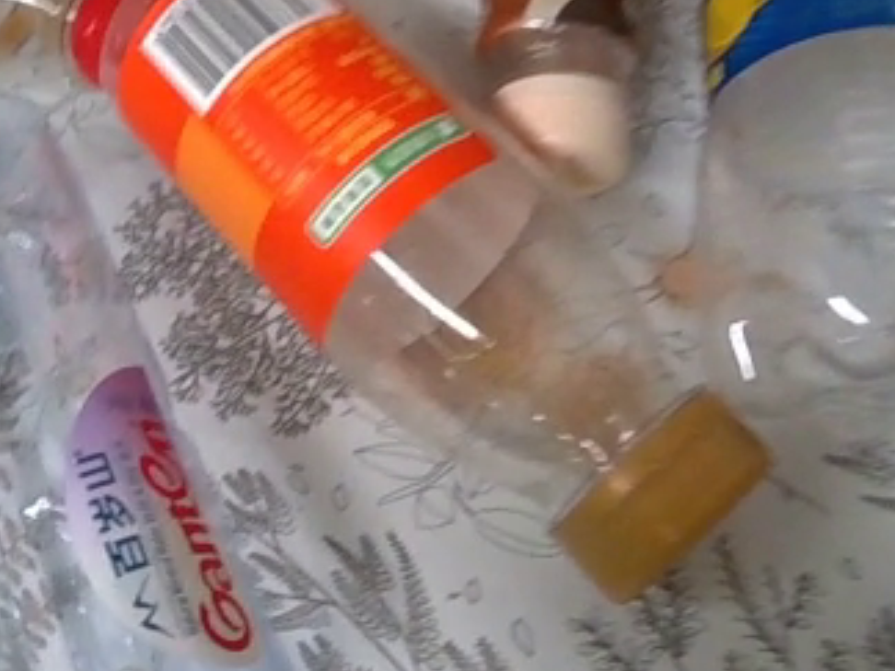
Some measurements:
1. Is the blue-labelled bottle at <111, 655> inside a full-height crop that spans from the image's right edge to the gripper?
no
2. To centre the blue-labelled bottle at <111, 655>, which direction would be productive to pan, right or left?
left
